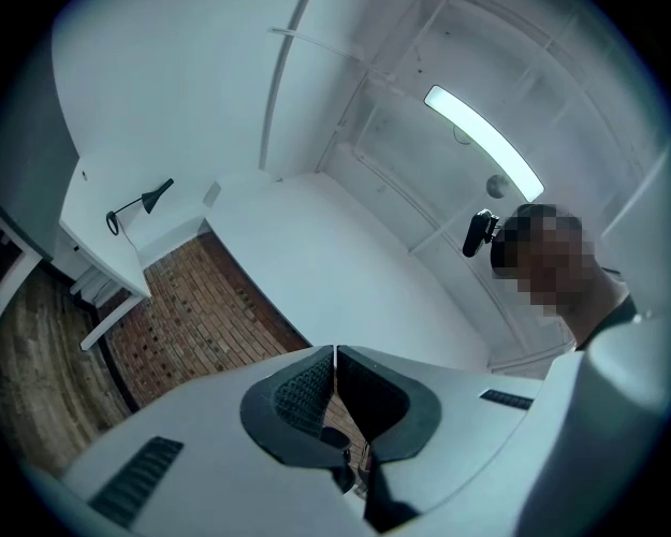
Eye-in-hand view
How far is pixel (409, 275) from where the picture was taken?
The camera is 170 cm from pixel (409, 275).
How far is pixel (399, 318) from where the picture was taken?
The camera is 141 cm from pixel (399, 318).
How far is pixel (231, 287) from where the picture was taken?
The camera is 108 cm from pixel (231, 287).
